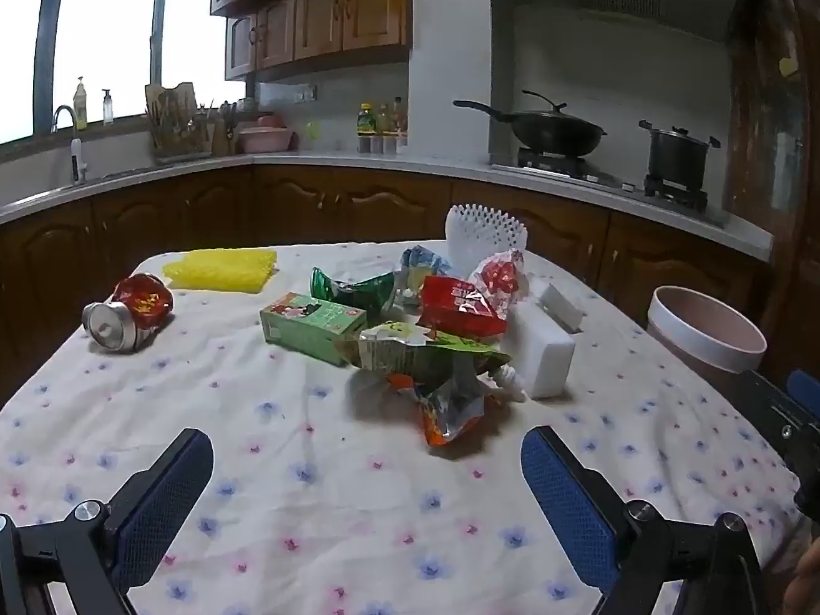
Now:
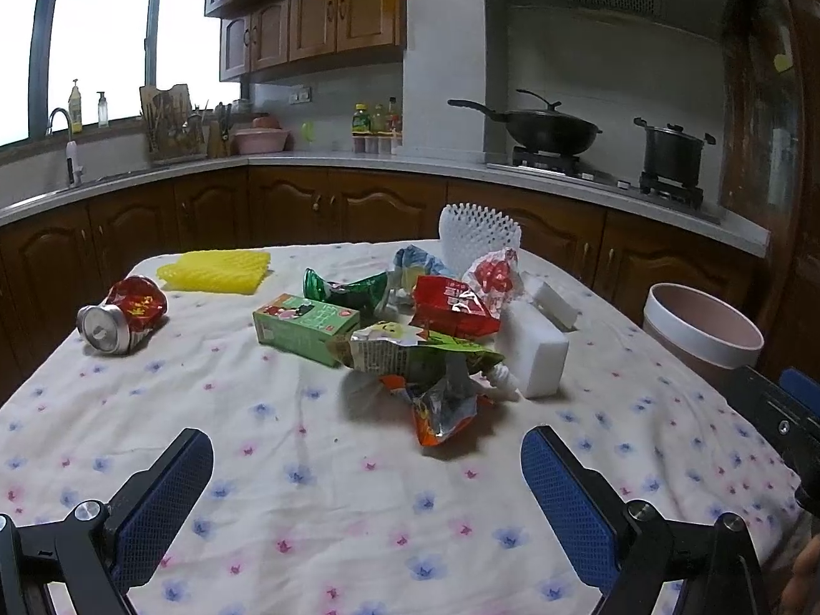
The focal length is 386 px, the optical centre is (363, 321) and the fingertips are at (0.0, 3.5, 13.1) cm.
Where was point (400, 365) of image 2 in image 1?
[407, 364]
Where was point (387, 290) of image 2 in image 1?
[393, 290]
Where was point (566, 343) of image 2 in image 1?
[573, 345]
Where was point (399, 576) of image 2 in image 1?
[405, 575]
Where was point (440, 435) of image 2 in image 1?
[448, 435]
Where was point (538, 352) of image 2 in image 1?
[545, 353]
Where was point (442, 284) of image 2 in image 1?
[449, 284]
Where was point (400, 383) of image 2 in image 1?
[407, 383]
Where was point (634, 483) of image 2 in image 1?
[638, 485]
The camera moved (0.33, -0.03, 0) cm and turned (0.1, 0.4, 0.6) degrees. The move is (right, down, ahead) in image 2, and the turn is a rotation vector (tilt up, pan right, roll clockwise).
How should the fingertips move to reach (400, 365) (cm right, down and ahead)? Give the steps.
Match in image 1: (407, 364)
Lens distortion: small
Without the rotation = (407, 364) rotated by (-0.1, -0.4, -0.6) degrees = (405, 364)
Parallax in x = 405 - 400 = 5 px, too small to triangulate
Depth by eye ≈ 26.0 cm
Right of the camera = (x - centre x) × depth / focal length = (400 - 363) × 26.0 / 386 = 2.5 cm
Down from the camera = (y - centre y) × depth / focal length = (365 - 321) × 26.0 / 386 = 3.0 cm
From the fingertips = (right, down, depth) - fingertips = (2.5, 3.0, 26.0) - (0.0, 3.5, 13.1) = (2.5, -0.5, 12.9) cm
Between the fingers? no
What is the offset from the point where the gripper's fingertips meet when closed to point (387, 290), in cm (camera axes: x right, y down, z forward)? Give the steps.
Match in image 1: (393, 290)
Lens distortion: small
Without the rotation = (393, 290) rotated by (-0.1, -0.4, -0.6) degrees = (390, 290)
Parallax in x = 390 - 387 = 3 px, too small to triangulate
Depth by eye ≈ 36.2 cm
Right of the camera = (x - centre x) × depth / focal length = (387 - 363) × 36.2 / 386 = 2.3 cm
Down from the camera = (y - centre y) × depth / focal length = (290 - 321) × 36.2 / 386 = -2.9 cm
From the fingertips = (right, down, depth) - fingertips = (2.3, -2.9, 36.2) - (0.0, 3.5, 13.1) = (2.3, -6.4, 23.1) cm
Between the fingers? no
